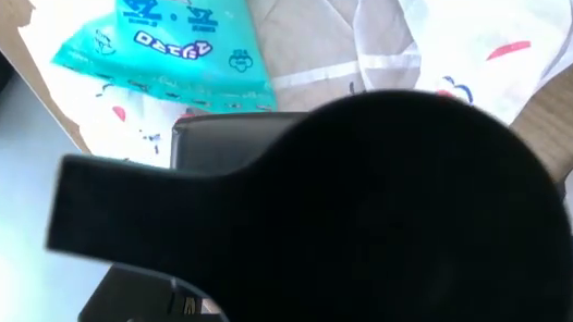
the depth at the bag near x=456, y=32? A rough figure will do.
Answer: 6 in.
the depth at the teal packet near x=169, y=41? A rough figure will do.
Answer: 8 in.
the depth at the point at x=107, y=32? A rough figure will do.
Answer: 8 in.
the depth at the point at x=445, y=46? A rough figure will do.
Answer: 6 in.
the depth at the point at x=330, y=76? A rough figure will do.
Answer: 9 in.
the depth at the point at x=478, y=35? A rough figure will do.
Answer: 6 in.
